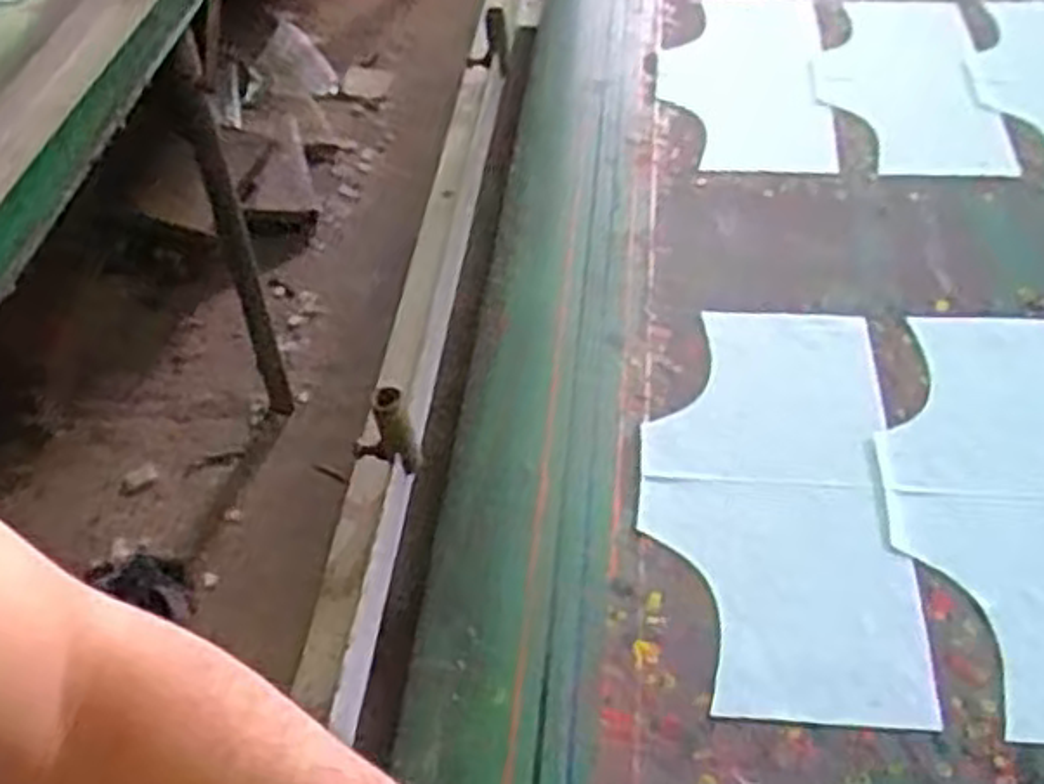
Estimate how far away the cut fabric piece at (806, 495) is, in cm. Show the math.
Endpoints: (729, 313), (809, 722)
Real span ≈ 25.7 cm
Span in pixels = √((809 − 729)² + (722 − 313)²) = 417 px
Focal length ≈ 1060 px
Distance from the camera = focal length × real span ÷ span in pixels = 1060 × 25.7 ÷ 417 = 65.3 cm
